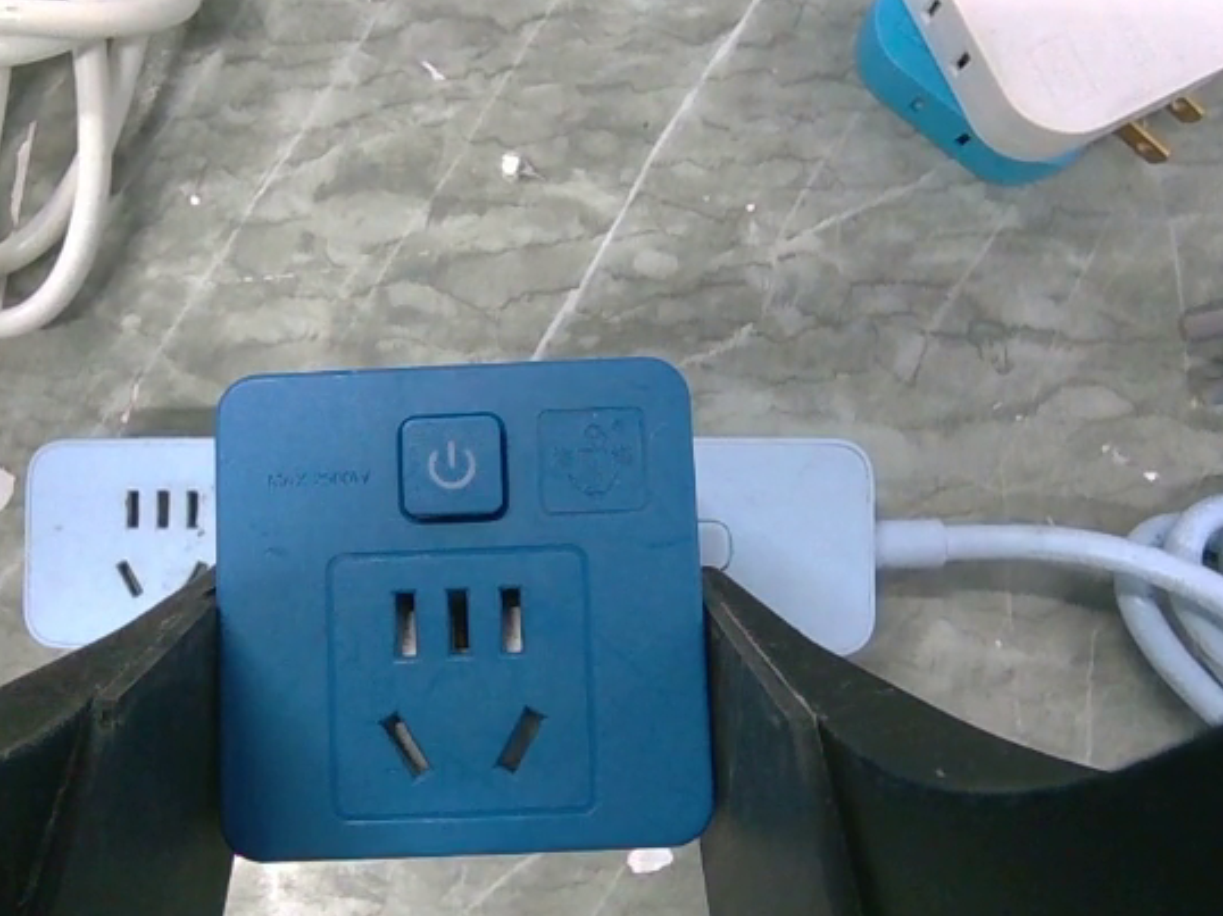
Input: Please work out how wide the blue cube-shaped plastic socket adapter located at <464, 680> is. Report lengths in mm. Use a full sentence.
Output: The width of the blue cube-shaped plastic socket adapter located at <464, 680> is 56 millimetres.
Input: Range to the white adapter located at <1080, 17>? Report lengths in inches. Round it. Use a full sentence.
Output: Seen from the camera, the white adapter located at <1080, 17> lies at a depth of 8 inches.
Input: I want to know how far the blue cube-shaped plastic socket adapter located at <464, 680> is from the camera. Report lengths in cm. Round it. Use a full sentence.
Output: The camera is separated from the blue cube-shaped plastic socket adapter located at <464, 680> by 11 centimetres.
